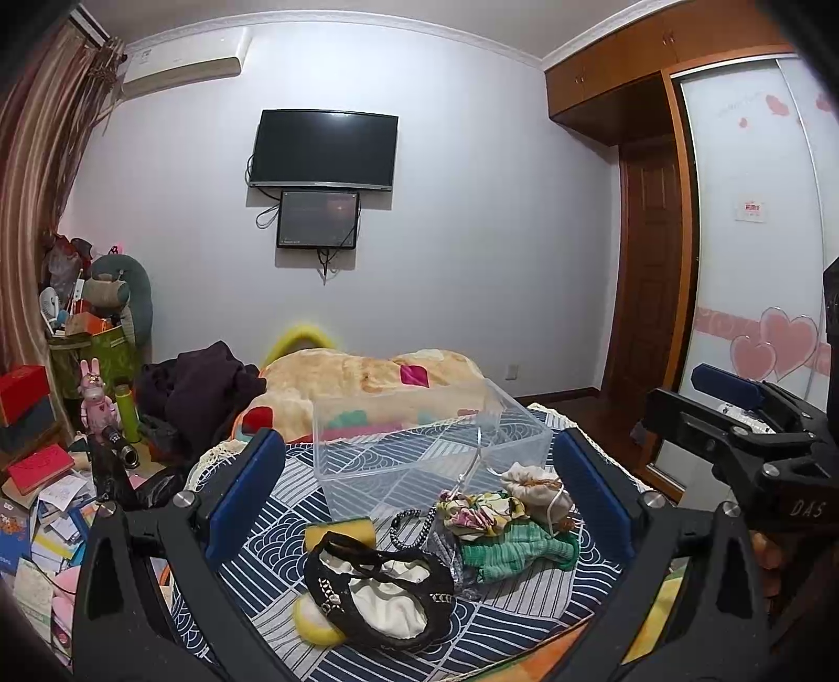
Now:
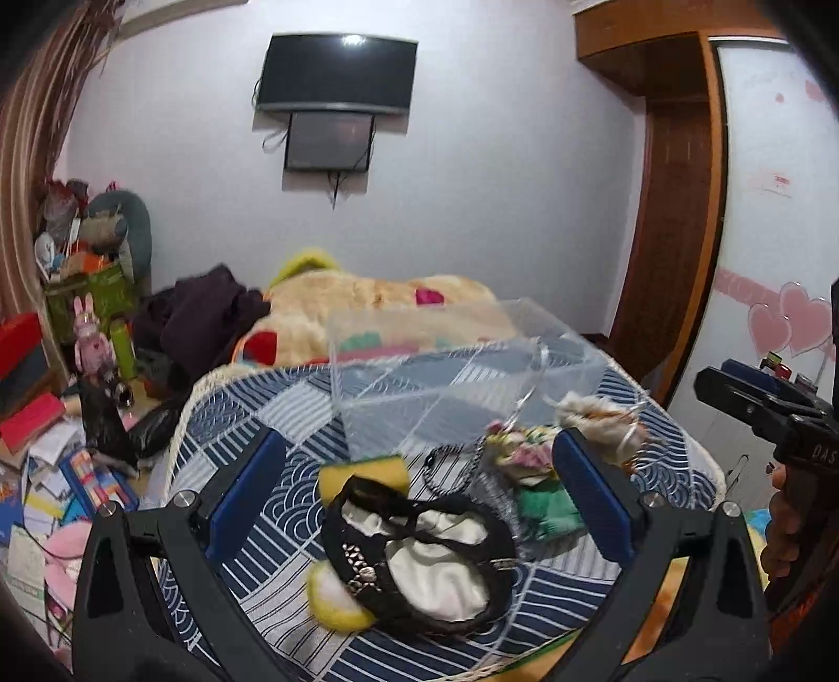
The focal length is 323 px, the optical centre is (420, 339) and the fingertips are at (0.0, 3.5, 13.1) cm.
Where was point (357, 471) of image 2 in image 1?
[333, 529]
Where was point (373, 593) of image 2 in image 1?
[339, 613]
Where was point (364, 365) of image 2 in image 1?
[346, 443]
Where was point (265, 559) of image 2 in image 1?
[263, 594]
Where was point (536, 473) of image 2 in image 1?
[473, 531]
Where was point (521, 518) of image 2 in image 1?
[464, 566]
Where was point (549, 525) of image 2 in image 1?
[486, 571]
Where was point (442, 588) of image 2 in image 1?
[394, 615]
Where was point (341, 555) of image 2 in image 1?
[317, 586]
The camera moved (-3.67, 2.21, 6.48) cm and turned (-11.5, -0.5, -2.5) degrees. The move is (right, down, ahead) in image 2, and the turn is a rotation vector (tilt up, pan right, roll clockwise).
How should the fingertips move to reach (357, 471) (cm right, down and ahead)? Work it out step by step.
Match in image 1: (333, 529)
Lens distortion: too large to triangulate
Estimated depth: about 20.7 cm
Right of the camera: about -4.3 cm
Down from the camera: about 9.2 cm
Offset = (right, down, depth) - fingertips = (-4.3, 9.2, 20.7) - (0.0, 3.5, 13.1) = (-4.3, 5.7, 7.6) cm
Would closing now pinch that exact spot? no
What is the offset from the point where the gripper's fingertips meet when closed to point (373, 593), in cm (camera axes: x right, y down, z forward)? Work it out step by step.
Match in image 1: (339, 613)
Lens distortion: too large to triangulate
Estimated depth: about 12.5 cm
Right of the camera: about -2.4 cm
Down from the camera: about 12.9 cm
Offset = (right, down, depth) - fingertips = (-2.4, 12.9, 12.5) - (0.0, 3.5, 13.1) = (-2.4, 9.4, -0.6) cm
Would closing now pinch that exact spot? no
